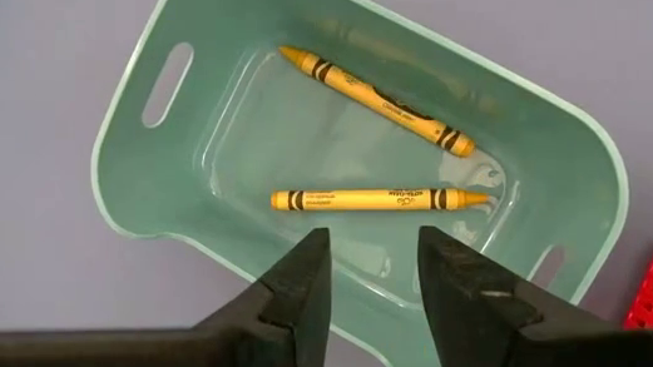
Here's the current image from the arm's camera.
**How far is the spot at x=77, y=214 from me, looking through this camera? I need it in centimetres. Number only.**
20.8

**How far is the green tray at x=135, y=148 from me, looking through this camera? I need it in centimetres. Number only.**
14.7

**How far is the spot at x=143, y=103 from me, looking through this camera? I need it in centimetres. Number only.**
14.3

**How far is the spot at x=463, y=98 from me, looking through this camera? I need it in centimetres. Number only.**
15.1

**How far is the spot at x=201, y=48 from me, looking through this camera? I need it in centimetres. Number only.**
15.2

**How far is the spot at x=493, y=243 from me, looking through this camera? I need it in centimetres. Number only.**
17.2

